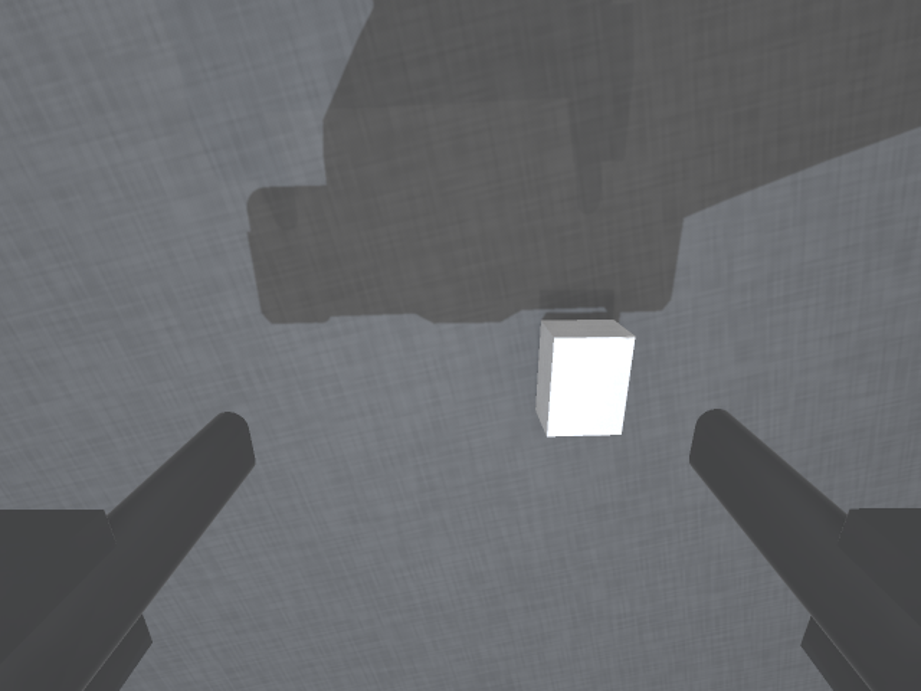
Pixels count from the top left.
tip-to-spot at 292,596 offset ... 9.8 cm left; 15.7 cm down; 8.6 cm forward.
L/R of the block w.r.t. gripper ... Right.
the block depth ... 17.6 cm.
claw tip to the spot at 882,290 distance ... 21.3 cm.
